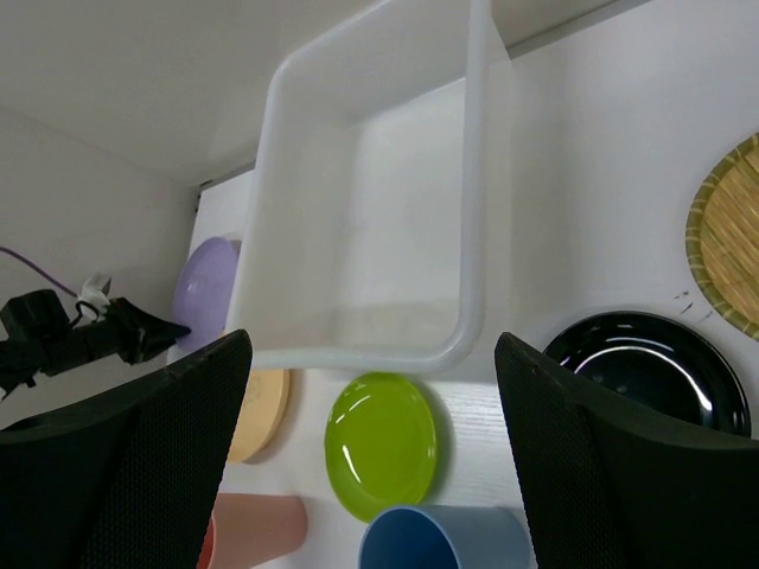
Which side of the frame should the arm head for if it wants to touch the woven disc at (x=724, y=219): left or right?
right

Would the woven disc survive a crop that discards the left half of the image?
yes

